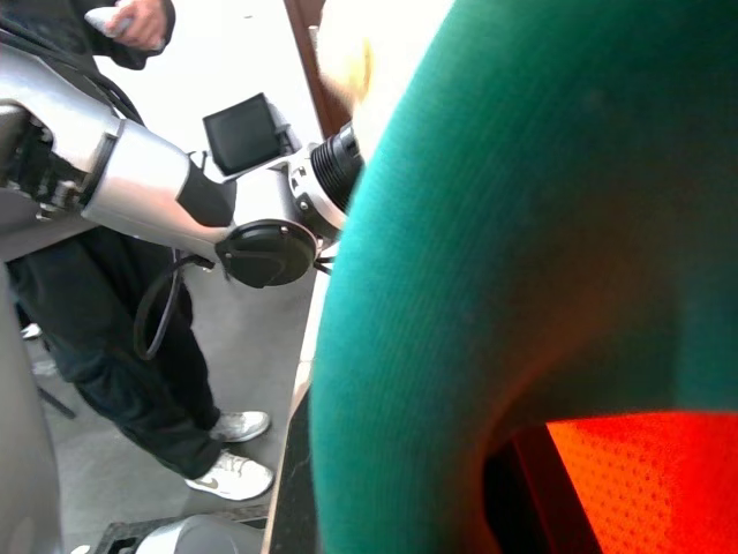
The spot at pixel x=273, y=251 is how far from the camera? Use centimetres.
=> 31.7
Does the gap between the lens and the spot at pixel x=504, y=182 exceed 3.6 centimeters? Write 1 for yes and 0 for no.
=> 1
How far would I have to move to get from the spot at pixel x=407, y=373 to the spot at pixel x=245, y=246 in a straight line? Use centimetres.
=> 27.5
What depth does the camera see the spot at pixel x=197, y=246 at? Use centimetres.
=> 30.5
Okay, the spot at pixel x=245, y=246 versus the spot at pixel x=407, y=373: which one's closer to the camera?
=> spot at pixel x=407, y=373
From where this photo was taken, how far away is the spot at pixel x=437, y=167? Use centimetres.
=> 4.9
